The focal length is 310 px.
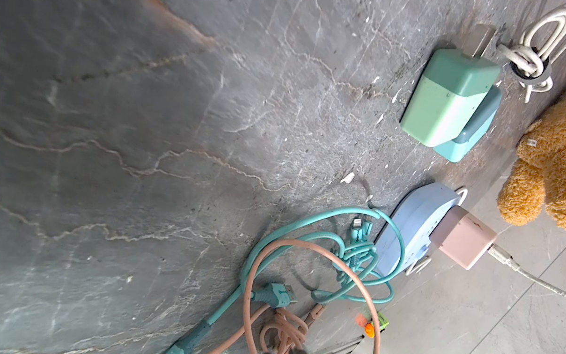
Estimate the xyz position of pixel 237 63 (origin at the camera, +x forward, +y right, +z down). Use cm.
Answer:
(10.0, -1.4, -3.3)

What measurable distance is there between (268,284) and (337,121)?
111 millimetres

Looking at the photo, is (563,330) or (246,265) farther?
(563,330)

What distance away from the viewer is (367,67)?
0.146 m

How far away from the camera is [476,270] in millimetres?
709

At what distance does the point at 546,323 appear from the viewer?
0.625 meters

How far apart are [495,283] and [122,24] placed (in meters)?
0.837

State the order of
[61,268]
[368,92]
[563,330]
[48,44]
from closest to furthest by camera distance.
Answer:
[48,44] → [61,268] → [368,92] → [563,330]

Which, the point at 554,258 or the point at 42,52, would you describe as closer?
the point at 42,52

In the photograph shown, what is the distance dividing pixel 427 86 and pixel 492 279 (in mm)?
695

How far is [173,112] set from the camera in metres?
0.095

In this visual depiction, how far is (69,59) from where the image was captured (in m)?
0.071

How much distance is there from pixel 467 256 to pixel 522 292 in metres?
0.520

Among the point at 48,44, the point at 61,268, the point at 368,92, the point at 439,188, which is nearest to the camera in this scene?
the point at 48,44

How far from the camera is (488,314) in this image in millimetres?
672

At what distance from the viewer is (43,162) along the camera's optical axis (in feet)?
0.260

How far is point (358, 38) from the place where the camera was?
5.13 inches

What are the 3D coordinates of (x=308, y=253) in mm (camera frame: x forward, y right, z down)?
(224, 19, 52)

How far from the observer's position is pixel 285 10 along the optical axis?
10.1 cm

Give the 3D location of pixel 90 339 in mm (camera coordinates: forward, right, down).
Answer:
(125, -78, 62)

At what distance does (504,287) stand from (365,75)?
0.745 m

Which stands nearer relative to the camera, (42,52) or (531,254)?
(42,52)

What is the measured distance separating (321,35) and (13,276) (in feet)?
0.399
